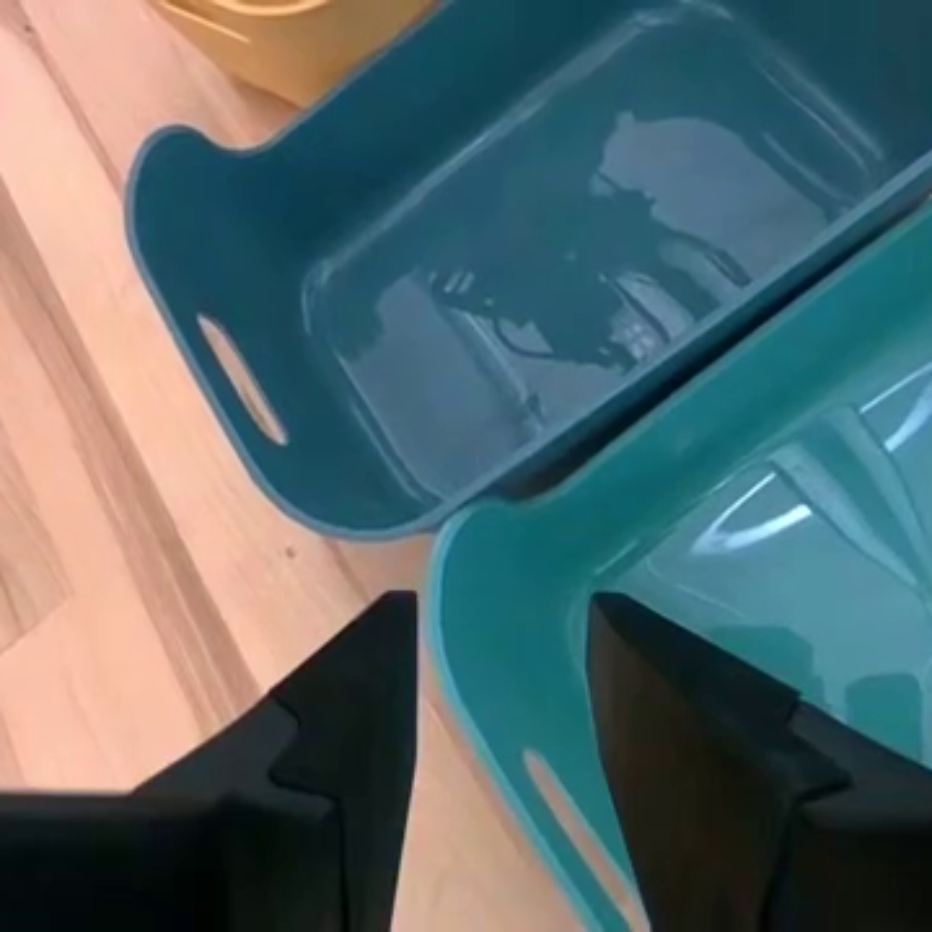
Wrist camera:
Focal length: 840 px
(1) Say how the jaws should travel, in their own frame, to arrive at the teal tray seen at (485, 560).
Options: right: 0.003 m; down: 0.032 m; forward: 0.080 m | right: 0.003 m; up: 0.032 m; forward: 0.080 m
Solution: right: 0.003 m; down: 0.032 m; forward: 0.080 m
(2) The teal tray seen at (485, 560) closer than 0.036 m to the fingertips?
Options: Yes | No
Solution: No
